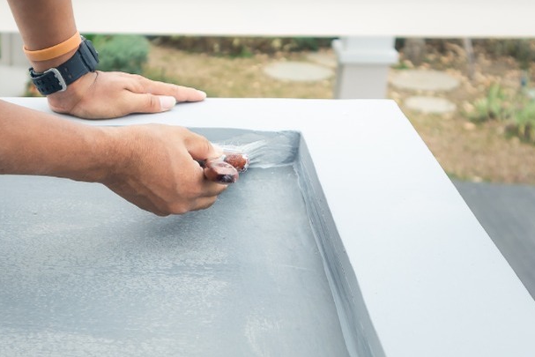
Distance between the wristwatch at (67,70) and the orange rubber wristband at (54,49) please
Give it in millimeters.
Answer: 30 mm.
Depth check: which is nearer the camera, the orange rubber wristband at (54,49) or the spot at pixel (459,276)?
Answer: The spot at pixel (459,276).
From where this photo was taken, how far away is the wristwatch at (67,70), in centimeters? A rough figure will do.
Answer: 132 cm.
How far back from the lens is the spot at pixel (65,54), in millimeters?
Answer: 1314 mm.
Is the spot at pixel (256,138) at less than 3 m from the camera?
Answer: Yep.
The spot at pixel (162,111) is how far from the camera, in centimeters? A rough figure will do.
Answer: 137 cm.
